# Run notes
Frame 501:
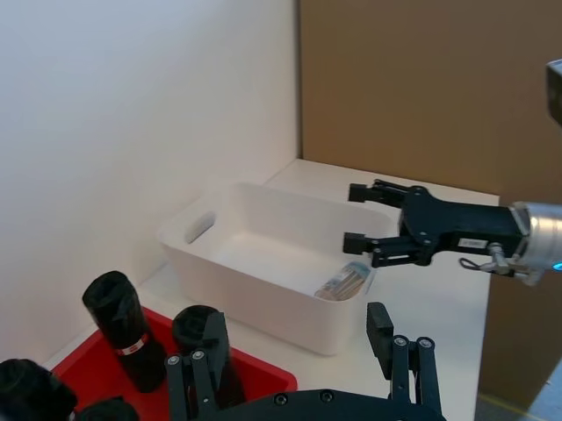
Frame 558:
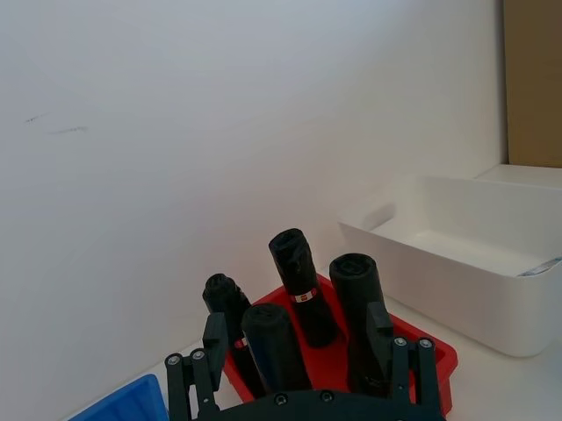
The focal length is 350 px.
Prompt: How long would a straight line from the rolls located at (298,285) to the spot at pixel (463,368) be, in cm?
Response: ~19.7 cm

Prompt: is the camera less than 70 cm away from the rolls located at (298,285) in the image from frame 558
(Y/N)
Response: Y

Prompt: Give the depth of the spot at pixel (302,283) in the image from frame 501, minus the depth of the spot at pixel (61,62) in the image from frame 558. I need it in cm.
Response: 15.5 cm

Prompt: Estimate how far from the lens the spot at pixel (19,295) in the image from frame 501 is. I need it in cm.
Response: ~40.6 cm

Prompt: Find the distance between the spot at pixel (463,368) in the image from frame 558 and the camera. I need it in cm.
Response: ~36.9 cm

